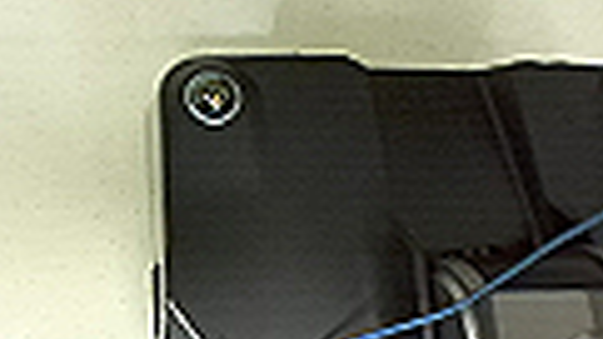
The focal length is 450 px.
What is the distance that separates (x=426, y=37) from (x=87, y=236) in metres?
0.694

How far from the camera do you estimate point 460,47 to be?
2.946 ft

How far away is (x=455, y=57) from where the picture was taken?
891 mm

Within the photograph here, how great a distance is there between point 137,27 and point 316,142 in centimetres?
45.2

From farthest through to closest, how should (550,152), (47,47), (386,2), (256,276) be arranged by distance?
(386,2), (47,47), (550,152), (256,276)

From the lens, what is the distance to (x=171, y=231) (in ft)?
1.389

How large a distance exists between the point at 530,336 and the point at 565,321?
2.7 cm

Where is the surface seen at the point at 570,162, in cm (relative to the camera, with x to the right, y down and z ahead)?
(32.3, -0.9, 52.5)

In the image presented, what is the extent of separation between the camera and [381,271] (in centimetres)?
42.6

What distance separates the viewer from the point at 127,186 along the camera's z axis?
70.5 cm

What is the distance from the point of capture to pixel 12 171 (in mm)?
684

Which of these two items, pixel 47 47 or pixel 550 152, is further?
pixel 47 47

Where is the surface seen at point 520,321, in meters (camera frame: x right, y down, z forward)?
(0.168, 0.116, 0.331)

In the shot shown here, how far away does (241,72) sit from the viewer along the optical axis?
1.564 ft

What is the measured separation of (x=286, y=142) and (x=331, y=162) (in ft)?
0.165

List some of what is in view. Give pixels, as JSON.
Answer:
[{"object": "blue cable", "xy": [510, 271]}]

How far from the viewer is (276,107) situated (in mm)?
477

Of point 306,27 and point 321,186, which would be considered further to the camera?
point 306,27
